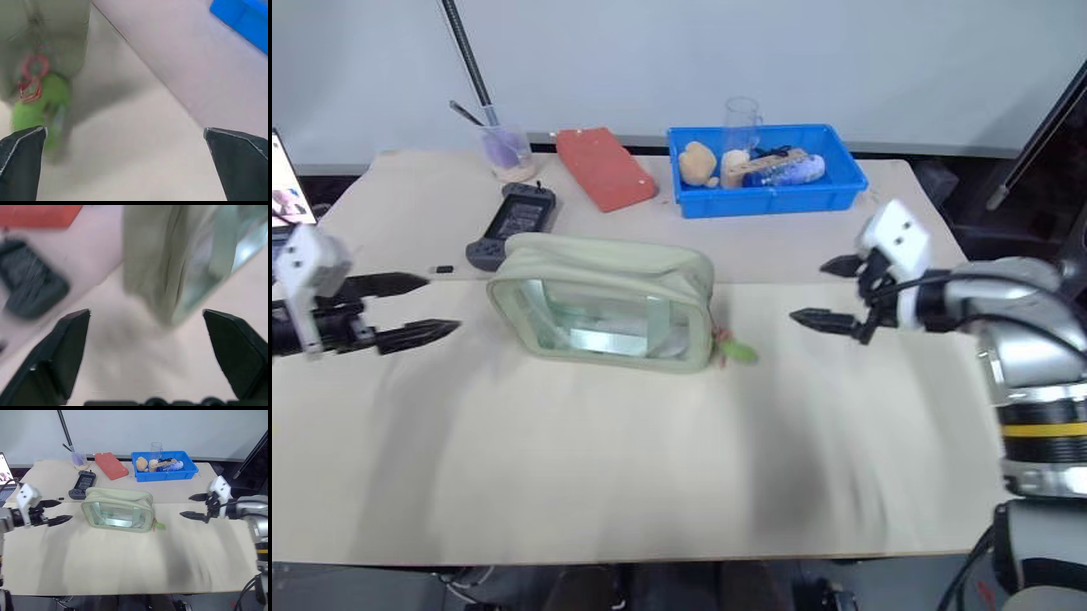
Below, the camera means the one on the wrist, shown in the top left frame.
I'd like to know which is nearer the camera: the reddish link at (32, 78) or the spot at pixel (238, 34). the reddish link at (32, 78)
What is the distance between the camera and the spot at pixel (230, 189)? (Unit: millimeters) 87 mm
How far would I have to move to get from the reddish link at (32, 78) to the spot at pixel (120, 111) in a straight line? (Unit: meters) 0.097 m
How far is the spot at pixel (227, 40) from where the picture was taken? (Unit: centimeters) 38.1 cm
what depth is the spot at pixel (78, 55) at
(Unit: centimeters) 25.5 cm
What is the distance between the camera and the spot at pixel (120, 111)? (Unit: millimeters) 259 mm
